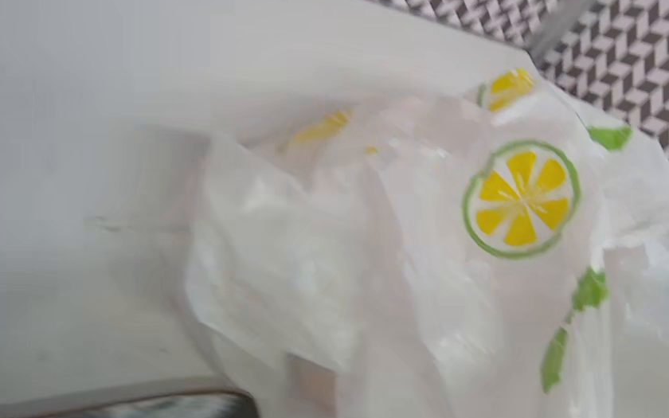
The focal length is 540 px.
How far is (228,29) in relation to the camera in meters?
0.488

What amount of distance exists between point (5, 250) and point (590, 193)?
303 mm

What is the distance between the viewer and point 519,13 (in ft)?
2.450

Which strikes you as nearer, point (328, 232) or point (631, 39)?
point (328, 232)

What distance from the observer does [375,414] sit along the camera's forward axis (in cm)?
23.4

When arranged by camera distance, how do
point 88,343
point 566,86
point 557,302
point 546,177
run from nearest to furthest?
point 557,302
point 546,177
point 88,343
point 566,86

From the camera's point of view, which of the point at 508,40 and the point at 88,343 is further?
the point at 508,40

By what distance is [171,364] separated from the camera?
32.1cm

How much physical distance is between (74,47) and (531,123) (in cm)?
31.3

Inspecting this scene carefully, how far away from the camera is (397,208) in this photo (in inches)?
10.10

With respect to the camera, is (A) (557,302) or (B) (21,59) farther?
(B) (21,59)

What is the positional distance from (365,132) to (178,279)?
0.480ft

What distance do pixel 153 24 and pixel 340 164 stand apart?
0.827 feet

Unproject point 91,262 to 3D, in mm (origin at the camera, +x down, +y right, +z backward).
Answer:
(28, -130, -333)

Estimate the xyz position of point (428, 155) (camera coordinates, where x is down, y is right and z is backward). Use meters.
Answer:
(-0.026, 0.053, -0.279)

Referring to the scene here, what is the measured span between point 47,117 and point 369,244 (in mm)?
229

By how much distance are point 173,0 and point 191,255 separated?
10.86 inches

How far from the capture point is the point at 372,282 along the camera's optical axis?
0.828ft

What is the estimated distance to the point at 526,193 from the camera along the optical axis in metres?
0.260

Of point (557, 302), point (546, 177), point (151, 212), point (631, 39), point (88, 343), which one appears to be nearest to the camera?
point (557, 302)

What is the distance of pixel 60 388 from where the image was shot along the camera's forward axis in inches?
11.52

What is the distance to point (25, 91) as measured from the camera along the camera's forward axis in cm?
37.1

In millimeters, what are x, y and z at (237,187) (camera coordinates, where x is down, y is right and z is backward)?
(-9, -43, -276)
